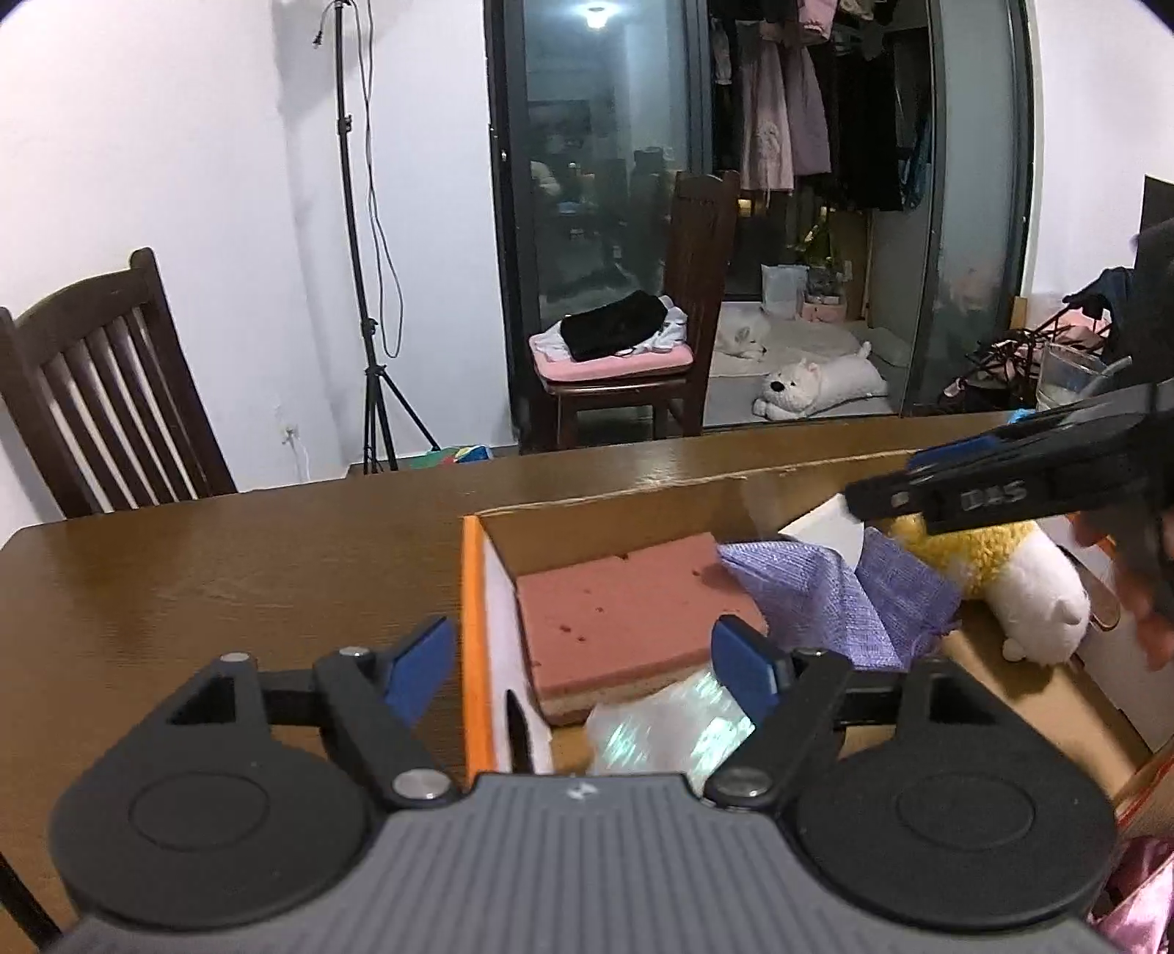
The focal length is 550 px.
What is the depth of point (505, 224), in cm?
148.0
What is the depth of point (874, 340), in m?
2.769
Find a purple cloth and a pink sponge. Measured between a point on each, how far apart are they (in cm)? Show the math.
Purple cloth: at (882, 614), depth: about 23.9 cm
Pink sponge: at (613, 627), depth: about 22.5 cm
Gap across the image: about 13.5 cm
Depth gap = 23.9 - 22.5 = 1.4 cm
Total distance = sqrt(gap across the image^2 + depth gap^2) = sqrt(13.5^2 + 1.4^2) = 13.6 cm
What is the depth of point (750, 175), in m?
2.495
